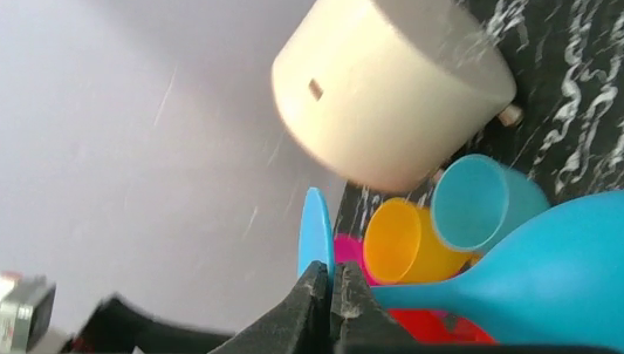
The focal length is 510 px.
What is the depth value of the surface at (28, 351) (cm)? 36.5cm.
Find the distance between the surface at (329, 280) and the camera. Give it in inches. 4.9in.
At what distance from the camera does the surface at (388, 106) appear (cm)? 50.9cm.
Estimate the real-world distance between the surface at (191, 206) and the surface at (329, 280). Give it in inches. 28.0in.
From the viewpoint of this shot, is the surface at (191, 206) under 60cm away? No.
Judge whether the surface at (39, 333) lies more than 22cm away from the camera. Yes.
